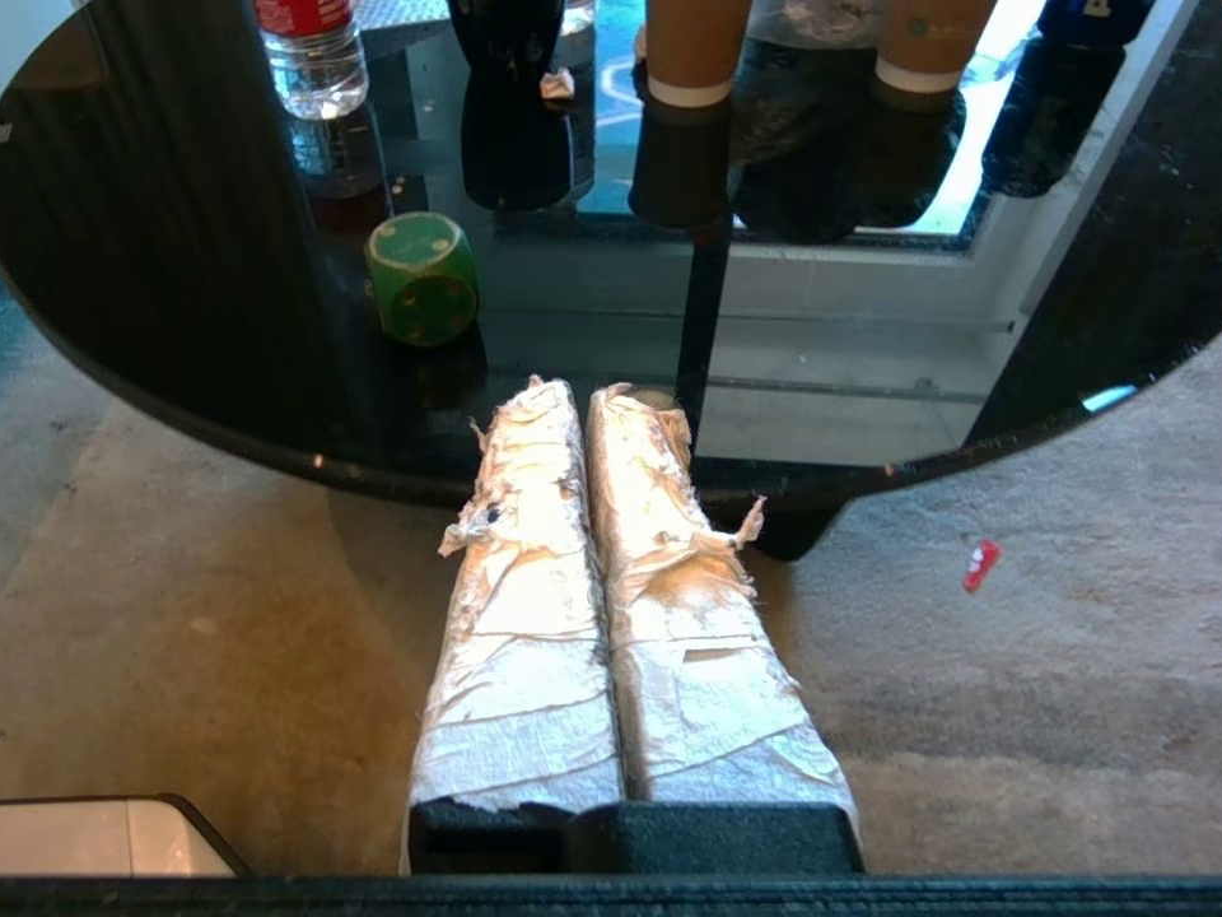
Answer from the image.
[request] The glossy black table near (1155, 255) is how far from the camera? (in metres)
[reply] Roughly 0.450 metres.
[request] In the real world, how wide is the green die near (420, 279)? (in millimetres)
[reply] Roughly 54 millimetres.
